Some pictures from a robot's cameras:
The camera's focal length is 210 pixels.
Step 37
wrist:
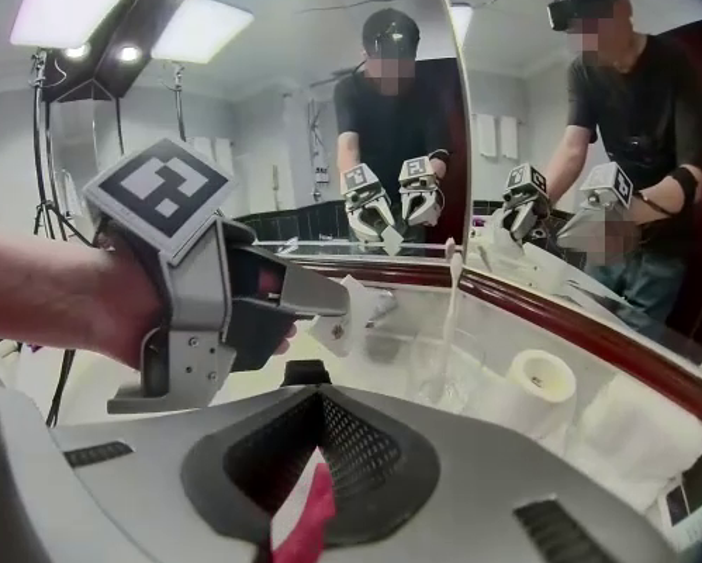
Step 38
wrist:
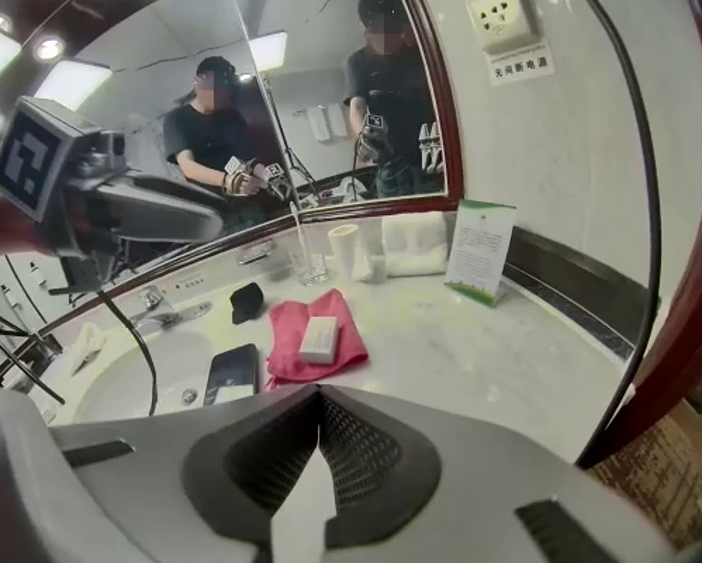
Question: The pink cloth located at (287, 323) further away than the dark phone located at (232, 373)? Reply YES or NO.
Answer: YES.

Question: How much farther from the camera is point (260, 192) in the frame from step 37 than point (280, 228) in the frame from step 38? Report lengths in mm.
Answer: 1342 mm.

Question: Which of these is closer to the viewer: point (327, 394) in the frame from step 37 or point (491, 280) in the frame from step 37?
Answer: Point (327, 394) in the frame from step 37.

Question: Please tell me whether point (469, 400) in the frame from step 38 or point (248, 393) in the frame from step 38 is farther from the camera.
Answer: Point (248, 393) in the frame from step 38.

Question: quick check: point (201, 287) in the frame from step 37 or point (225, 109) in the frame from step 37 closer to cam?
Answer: Point (201, 287) in the frame from step 37.

